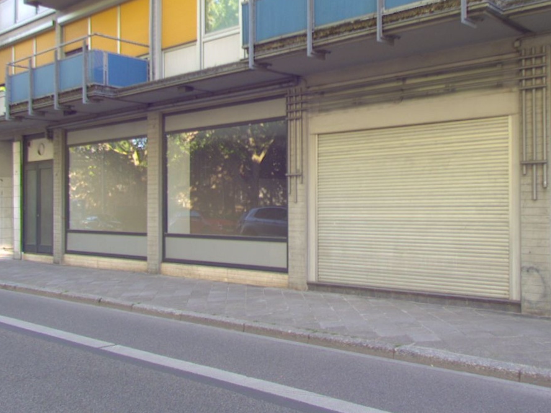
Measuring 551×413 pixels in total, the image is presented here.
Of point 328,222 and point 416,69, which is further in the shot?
point 328,222

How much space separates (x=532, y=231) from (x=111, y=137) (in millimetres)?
9788

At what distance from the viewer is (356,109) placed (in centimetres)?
981

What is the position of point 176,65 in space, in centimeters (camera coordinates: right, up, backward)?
(-206, 284, -1282)

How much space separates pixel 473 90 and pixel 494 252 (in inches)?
85.7

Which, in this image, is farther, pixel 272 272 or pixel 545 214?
pixel 272 272

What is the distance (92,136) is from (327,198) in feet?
23.6

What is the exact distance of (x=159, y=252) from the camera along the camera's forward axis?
1311 cm

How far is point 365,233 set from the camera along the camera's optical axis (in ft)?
32.0

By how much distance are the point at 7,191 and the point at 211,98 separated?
10.0 meters

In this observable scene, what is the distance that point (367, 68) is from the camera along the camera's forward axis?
961 centimetres

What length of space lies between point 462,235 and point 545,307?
144 cm

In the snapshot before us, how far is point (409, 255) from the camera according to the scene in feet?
30.4

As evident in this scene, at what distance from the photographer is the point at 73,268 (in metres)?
15.3

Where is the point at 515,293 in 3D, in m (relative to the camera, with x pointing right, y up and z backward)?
(3.17, -1.12, -8.18)

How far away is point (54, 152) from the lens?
15.9 m

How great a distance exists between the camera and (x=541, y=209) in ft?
25.8

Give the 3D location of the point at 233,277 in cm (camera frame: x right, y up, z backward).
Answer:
(-78, -130, -1167)

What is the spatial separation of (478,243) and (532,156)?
1.36 metres

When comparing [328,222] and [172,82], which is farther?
[172,82]

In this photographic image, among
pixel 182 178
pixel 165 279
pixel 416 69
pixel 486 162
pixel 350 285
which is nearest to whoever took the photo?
pixel 486 162

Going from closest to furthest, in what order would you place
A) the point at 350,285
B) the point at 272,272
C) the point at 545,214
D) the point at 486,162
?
the point at 545,214
the point at 486,162
the point at 350,285
the point at 272,272

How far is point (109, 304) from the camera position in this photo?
401 inches
